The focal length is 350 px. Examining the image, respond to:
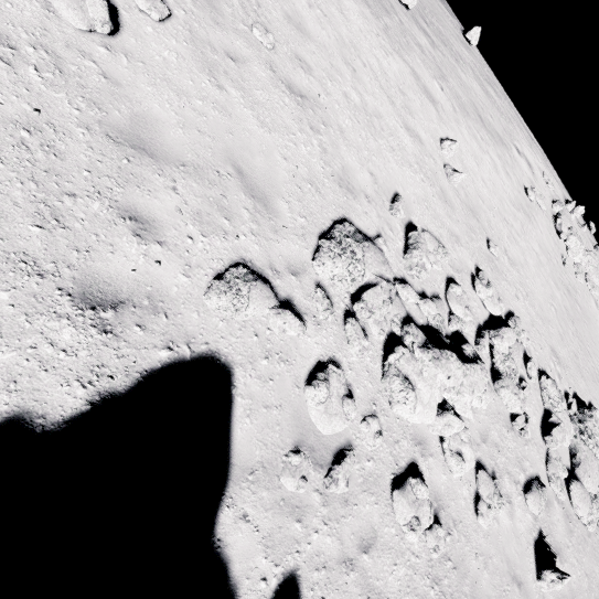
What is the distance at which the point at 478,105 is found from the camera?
1556 centimetres

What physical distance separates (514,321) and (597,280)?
1211cm

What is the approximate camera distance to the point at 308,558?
420 cm

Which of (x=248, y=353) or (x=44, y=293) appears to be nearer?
(x=44, y=293)

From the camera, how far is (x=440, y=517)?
19.8ft

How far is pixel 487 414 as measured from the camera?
816 centimetres

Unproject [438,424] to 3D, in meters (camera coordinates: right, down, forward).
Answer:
(2.61, 2.36, 6.57)

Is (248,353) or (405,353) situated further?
(405,353)

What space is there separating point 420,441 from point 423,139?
8799 mm

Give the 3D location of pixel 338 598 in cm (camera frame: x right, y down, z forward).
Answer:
(49, 382, 429)

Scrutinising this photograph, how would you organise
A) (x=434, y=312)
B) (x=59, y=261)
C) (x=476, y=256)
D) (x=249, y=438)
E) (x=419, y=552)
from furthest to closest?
(x=476, y=256), (x=434, y=312), (x=419, y=552), (x=249, y=438), (x=59, y=261)

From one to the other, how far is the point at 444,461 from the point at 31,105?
8.18 m

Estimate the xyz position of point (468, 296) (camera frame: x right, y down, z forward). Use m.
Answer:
(4.46, -0.05, 9.47)

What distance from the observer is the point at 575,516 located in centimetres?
958

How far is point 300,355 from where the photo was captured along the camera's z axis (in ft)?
17.0

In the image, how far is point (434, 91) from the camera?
42.4ft

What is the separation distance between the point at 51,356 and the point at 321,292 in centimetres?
378

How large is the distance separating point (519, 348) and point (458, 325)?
274cm

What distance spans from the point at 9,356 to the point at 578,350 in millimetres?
17408

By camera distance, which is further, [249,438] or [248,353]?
[248,353]

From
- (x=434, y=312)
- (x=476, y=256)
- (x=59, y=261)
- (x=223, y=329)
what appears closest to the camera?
(x=59, y=261)

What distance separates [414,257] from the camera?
7914mm

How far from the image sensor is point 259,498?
4.06m
